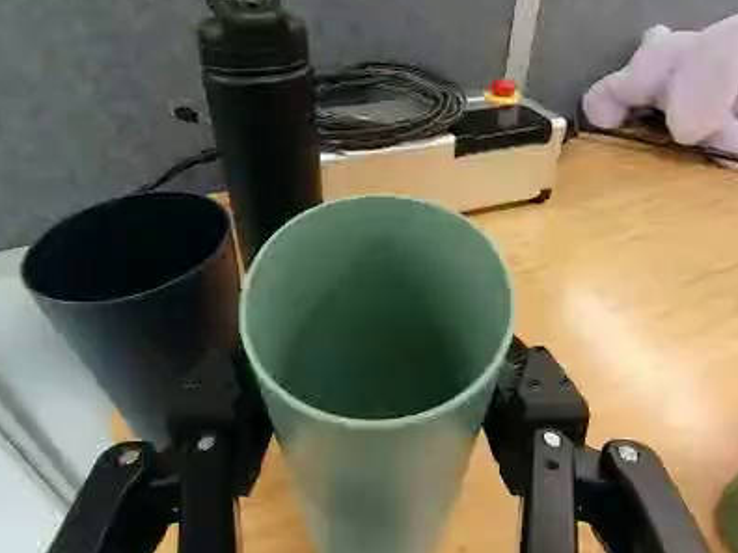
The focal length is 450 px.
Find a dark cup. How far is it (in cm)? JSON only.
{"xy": [131, 276], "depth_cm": 25.7}
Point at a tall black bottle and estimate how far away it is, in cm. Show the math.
Position in the image: (259, 80)
Edges: (209, 105), (314, 88)
Span in pixels = sqrt((314 - 209)**2 + (105 - 88)**2) = 106 px
Actual span ~ 6.9 cm
Depth = focal length * actual span / span in pixels = 450 * 6.9 / 106 = 29.3 cm
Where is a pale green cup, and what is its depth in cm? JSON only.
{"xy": [375, 302], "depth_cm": 17.7}
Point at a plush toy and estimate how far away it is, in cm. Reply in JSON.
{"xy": [720, 80], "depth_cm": 55.6}
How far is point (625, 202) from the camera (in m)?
0.562
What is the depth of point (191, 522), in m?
0.102
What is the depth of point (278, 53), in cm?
27.5
